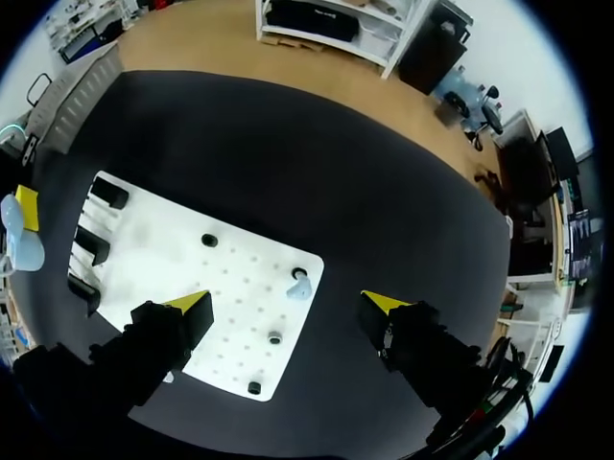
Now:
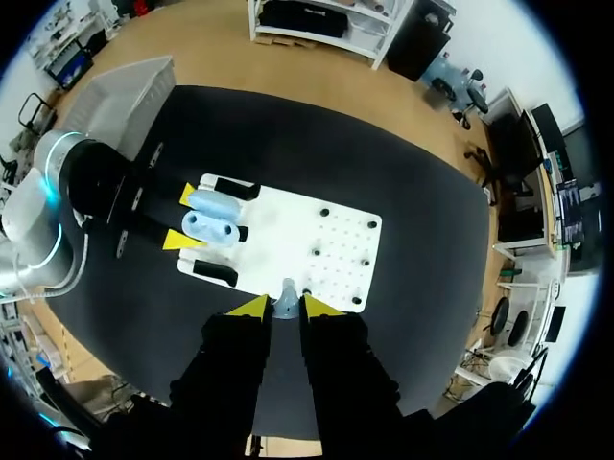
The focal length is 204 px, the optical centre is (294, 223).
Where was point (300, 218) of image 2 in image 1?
[177, 244]
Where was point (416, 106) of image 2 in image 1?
[426, 122]
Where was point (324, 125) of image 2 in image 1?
[257, 103]
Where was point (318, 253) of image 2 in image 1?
hidden
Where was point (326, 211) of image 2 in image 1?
[211, 238]
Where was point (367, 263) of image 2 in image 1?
[277, 340]
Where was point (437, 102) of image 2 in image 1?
[450, 118]
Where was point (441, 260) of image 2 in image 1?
hidden
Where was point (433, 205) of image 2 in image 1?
[432, 242]
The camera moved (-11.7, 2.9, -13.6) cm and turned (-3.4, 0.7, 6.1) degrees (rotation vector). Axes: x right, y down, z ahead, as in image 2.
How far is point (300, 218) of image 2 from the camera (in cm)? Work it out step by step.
In image 1: (177, 244)
Lens distortion: too large to triangulate
Depth ~ 29.9 cm
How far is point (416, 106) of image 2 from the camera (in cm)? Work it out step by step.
In image 1: (426, 122)
Lens distortion: too large to triangulate
Depth ~ 128.2 cm
